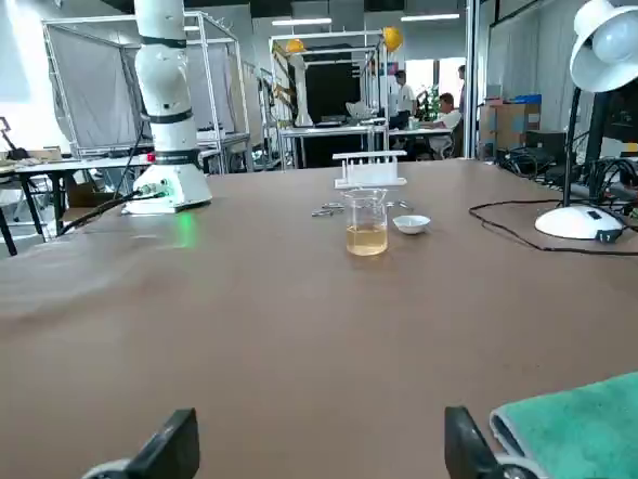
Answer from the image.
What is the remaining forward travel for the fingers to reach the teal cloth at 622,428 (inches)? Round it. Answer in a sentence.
The axial distance from the jaws to the teal cloth at 622,428 is 5 in.
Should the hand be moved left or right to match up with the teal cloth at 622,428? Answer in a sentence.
With respect to the fingers, the teal cloth at 622,428 is located on the right.
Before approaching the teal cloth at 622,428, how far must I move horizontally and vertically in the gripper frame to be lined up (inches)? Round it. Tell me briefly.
Move 8 in to the right and 3 in down.
